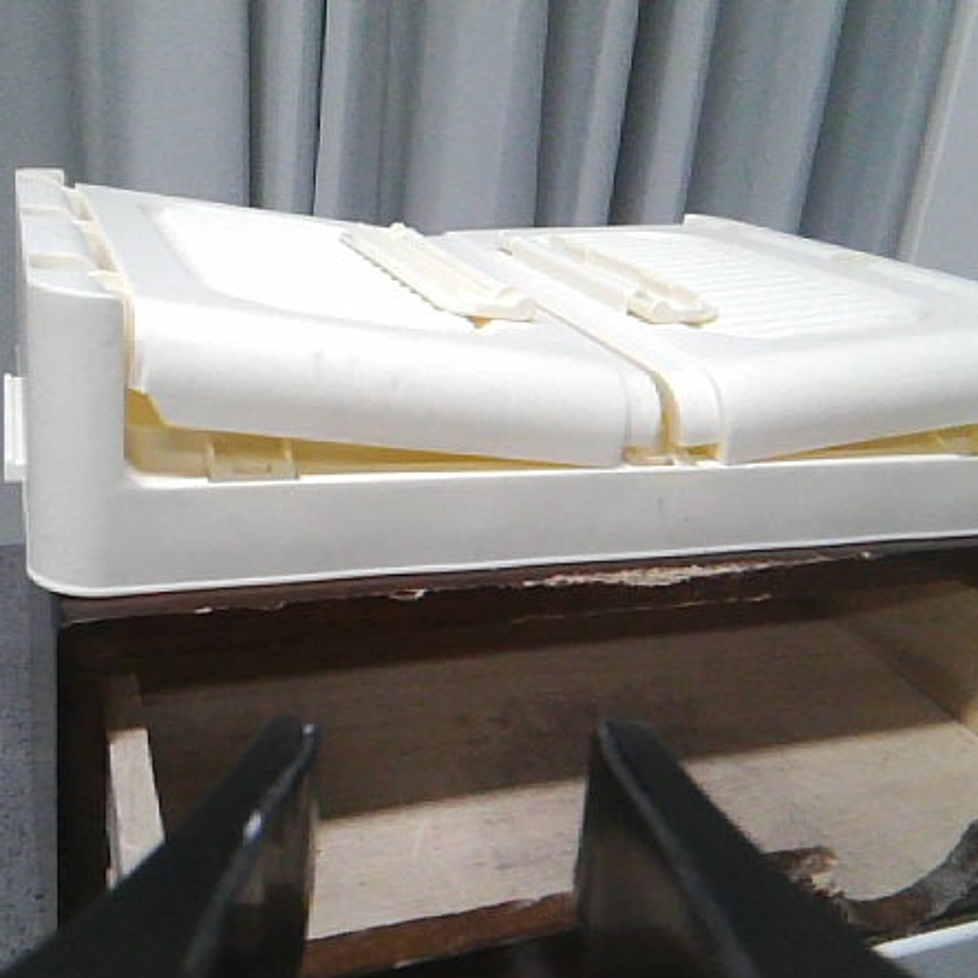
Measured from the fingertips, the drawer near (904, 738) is 33 cm away.
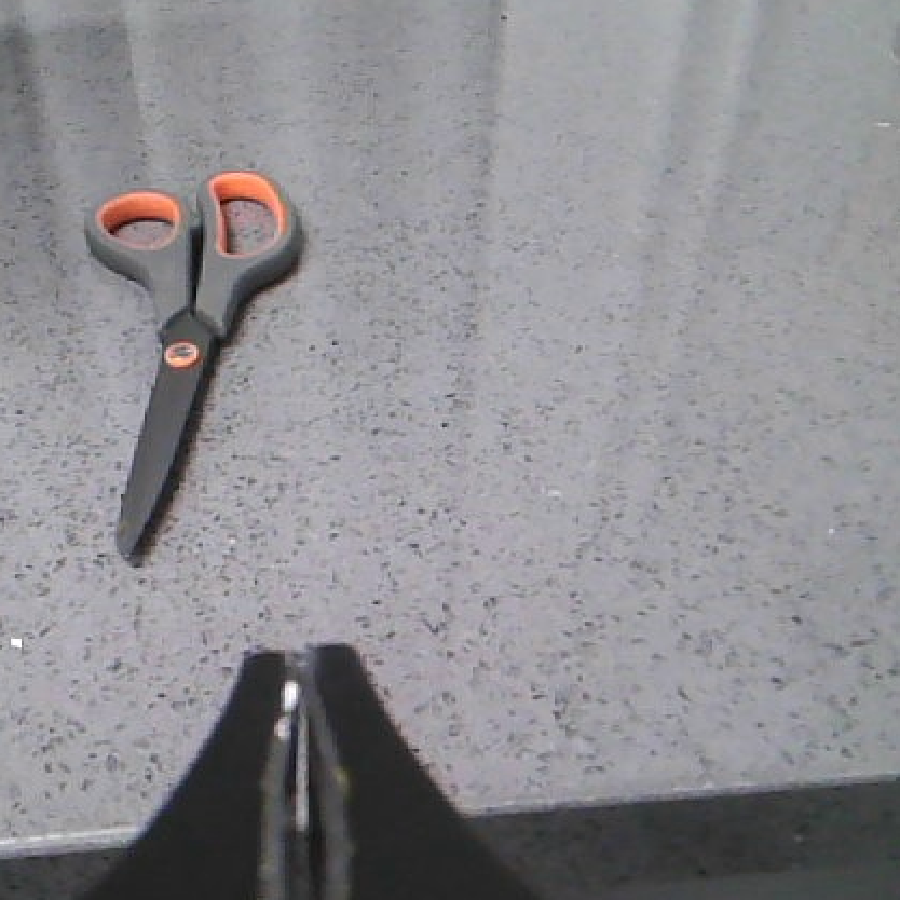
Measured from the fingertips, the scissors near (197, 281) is 27 cm away.
